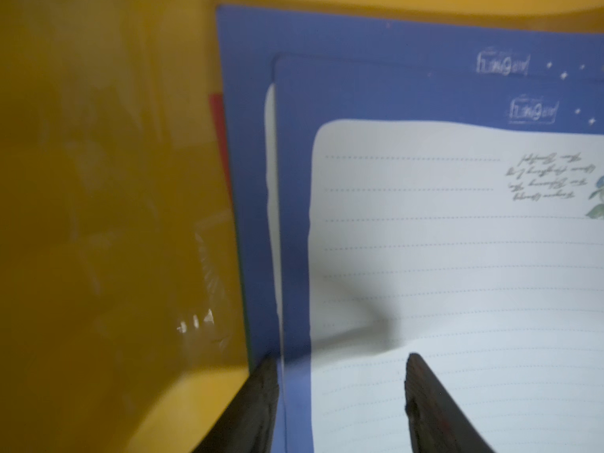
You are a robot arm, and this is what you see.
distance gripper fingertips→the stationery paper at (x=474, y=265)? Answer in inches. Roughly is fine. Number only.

2

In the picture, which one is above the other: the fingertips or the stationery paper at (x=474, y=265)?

the stationery paper at (x=474, y=265)

